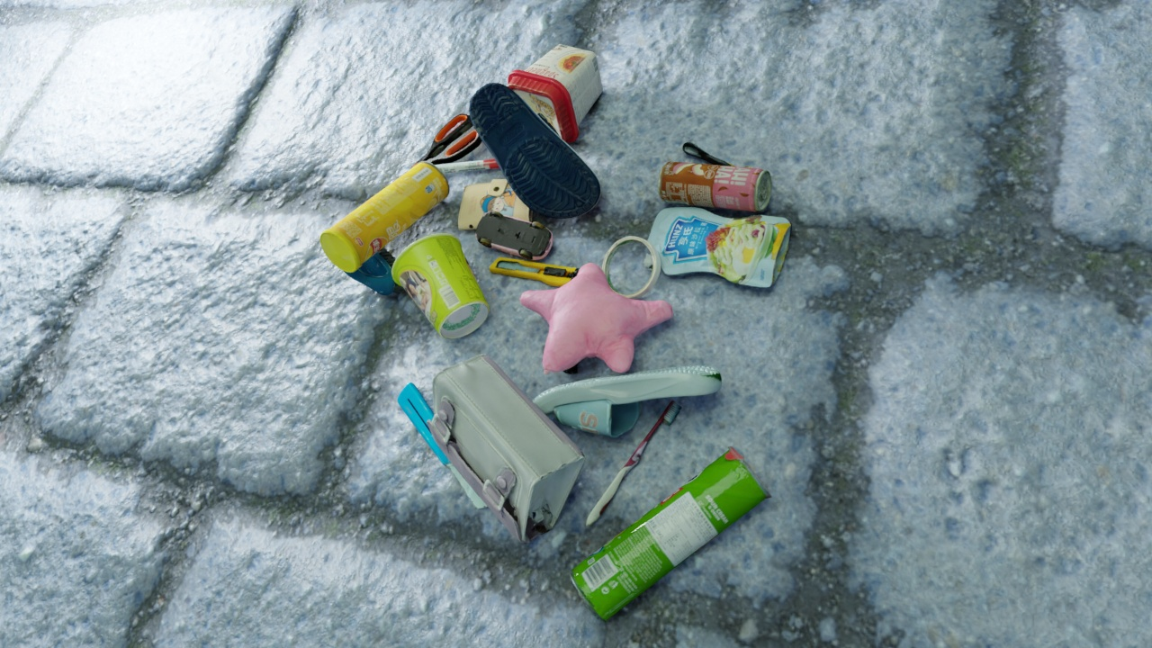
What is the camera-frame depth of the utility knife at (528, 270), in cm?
118.9
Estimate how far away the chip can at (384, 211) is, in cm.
124.2
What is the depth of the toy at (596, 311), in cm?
107.3
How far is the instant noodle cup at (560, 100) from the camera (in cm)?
127.9
